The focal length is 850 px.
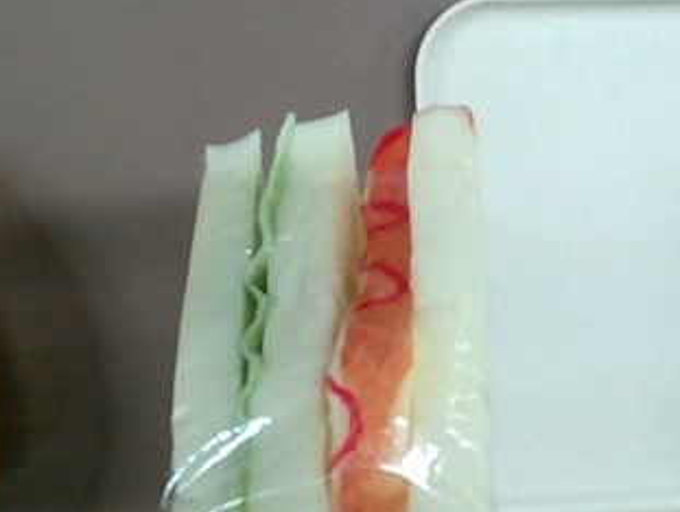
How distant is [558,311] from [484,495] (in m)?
0.29

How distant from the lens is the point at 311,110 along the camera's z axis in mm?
392

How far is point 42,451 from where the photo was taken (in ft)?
1.43

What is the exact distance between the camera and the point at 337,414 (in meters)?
0.12

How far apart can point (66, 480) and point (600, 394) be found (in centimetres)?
27.3

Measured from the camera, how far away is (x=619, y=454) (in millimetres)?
419

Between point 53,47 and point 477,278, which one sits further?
point 53,47

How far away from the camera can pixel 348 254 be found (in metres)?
0.15

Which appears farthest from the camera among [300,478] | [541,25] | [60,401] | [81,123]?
[60,401]

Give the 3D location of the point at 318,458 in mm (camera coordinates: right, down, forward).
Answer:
(-3, 30, 123)

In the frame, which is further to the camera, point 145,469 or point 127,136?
point 145,469

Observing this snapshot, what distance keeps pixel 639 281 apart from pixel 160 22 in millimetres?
248

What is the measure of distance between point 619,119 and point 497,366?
0.430 feet

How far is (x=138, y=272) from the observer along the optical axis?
414 mm

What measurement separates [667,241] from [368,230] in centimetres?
28.6

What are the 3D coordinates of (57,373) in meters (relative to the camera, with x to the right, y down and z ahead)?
(-0.135, 0.058, 0.427)

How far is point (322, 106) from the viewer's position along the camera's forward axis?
391mm

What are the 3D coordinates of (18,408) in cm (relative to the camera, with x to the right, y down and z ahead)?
(-15.6, 7.6, 43.3)

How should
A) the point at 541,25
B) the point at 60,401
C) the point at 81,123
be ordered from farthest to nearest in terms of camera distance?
the point at 60,401, the point at 81,123, the point at 541,25

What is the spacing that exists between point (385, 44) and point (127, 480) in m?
0.25

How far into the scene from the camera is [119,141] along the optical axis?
15.77 inches

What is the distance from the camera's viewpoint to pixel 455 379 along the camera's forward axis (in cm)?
12.8
